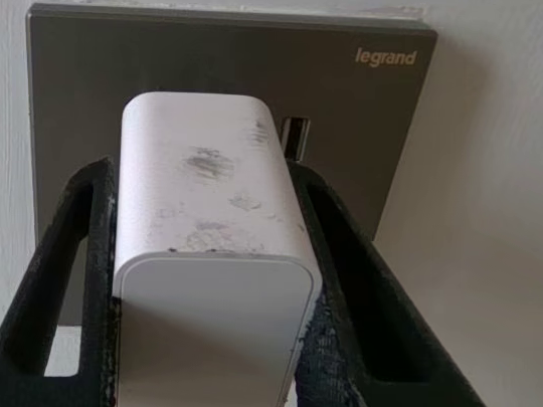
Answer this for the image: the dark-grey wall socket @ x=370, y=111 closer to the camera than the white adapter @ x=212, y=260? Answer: no
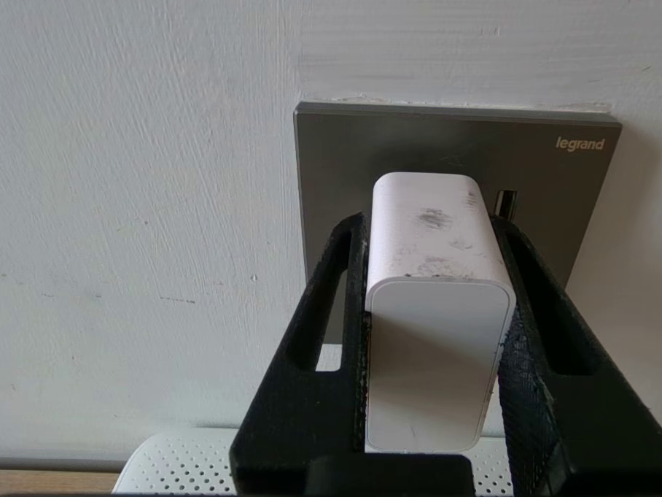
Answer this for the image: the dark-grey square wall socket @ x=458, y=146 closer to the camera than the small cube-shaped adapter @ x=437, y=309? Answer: no
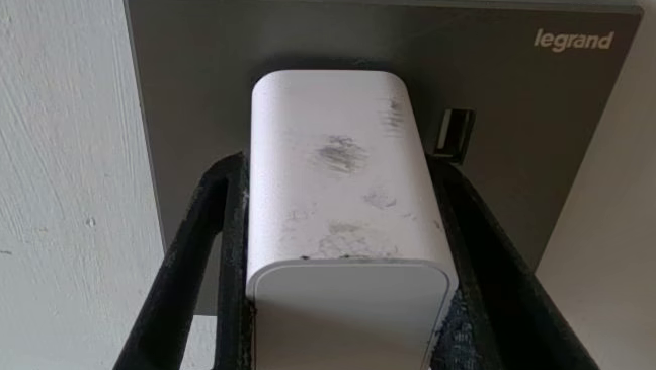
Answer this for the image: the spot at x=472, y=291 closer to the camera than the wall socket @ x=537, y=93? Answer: yes
